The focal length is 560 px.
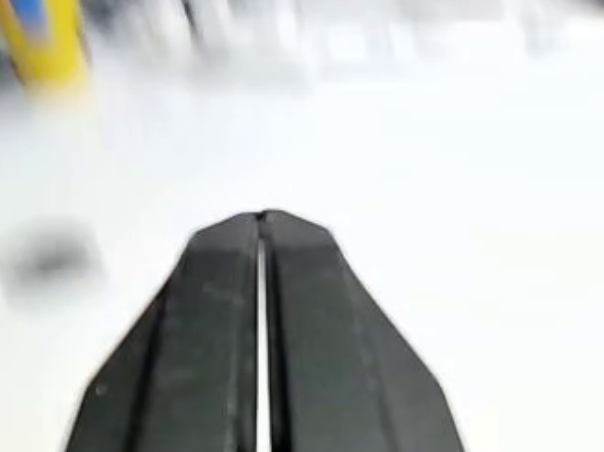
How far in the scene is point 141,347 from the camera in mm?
64

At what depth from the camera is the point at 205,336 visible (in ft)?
0.210

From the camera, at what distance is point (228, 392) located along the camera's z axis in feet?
0.196

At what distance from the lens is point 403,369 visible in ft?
0.212

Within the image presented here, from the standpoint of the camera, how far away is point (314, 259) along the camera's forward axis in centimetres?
7.6

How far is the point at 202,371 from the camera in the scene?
2.40 inches

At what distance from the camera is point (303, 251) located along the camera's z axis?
0.078 metres

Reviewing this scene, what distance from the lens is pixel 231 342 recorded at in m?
0.064
